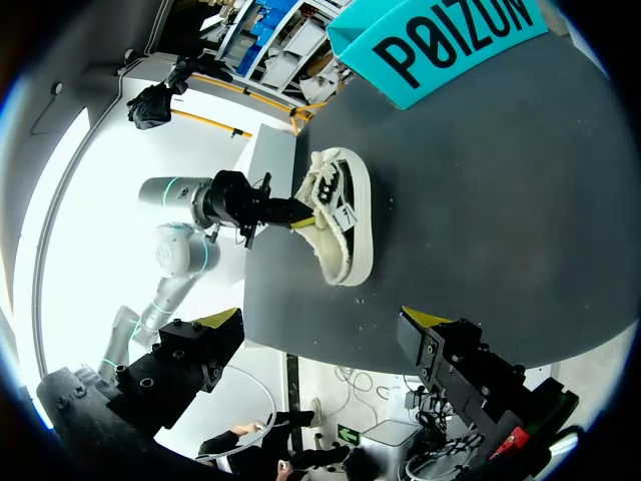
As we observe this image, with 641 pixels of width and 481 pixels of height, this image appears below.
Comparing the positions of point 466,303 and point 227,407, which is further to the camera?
point 227,407

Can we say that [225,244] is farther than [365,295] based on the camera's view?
Yes

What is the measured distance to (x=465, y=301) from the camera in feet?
0.61

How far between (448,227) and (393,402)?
3.327ft

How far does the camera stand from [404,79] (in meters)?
0.25

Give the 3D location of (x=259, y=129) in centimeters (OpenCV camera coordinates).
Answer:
(-19.7, -34.7, 59.7)

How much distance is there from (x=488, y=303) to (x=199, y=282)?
1.72 m

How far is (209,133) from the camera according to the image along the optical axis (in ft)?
5.54

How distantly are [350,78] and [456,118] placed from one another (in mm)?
1687

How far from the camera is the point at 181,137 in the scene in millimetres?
1526

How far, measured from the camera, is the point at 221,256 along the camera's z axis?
1.59 m

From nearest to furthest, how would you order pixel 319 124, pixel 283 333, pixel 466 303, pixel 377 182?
1. pixel 466 303
2. pixel 377 182
3. pixel 283 333
4. pixel 319 124

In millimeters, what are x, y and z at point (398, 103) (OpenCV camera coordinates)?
(133, -232, 295)

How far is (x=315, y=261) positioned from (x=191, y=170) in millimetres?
1728

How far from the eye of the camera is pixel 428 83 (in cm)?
24.3

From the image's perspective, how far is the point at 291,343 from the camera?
1.472ft

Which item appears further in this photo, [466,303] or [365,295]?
[365,295]

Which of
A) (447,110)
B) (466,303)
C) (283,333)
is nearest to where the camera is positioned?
(466,303)

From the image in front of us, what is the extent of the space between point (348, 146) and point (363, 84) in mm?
195

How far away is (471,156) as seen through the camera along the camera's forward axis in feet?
0.67

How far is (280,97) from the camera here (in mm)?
2085

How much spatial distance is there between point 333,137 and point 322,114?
0.16 meters

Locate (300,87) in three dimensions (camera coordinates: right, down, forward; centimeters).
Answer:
(-25.0, -184.1, 211.3)
